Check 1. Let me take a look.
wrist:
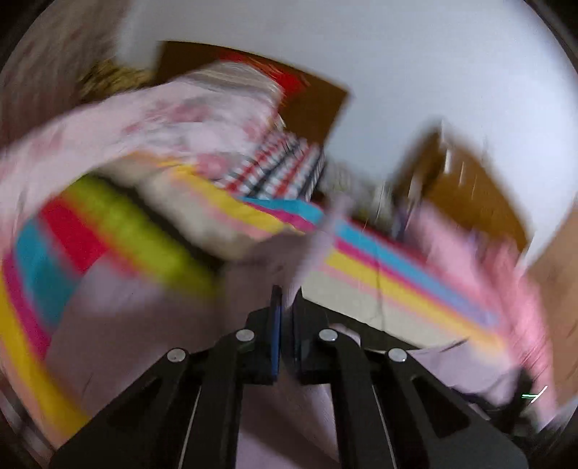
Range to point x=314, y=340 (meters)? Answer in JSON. {"estimate_m": 0.075}
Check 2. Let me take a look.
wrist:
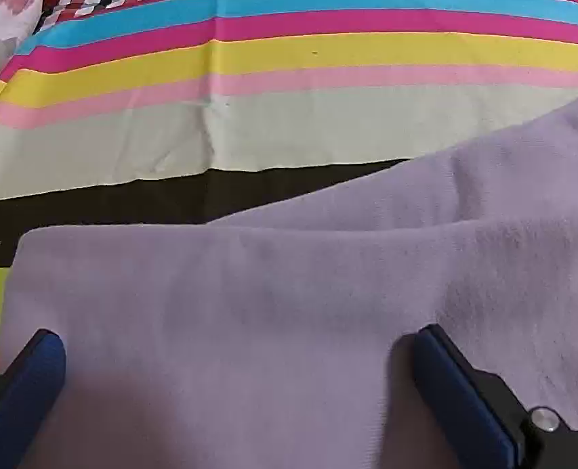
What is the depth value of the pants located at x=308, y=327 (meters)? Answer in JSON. {"estimate_m": 0.113}
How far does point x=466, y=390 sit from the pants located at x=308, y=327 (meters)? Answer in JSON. {"estimate_m": 0.047}
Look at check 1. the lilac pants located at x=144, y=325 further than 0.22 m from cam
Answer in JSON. {"estimate": false}
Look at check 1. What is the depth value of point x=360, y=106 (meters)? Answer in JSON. {"estimate_m": 1.186}
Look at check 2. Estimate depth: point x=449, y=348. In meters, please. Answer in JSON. {"estimate_m": 0.096}
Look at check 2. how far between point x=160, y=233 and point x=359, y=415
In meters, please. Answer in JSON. {"estimate_m": 0.082}
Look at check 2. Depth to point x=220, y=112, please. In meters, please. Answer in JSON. {"estimate_m": 0.215}
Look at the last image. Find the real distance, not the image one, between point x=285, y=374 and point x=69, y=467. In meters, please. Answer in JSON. {"estimate_m": 0.065}
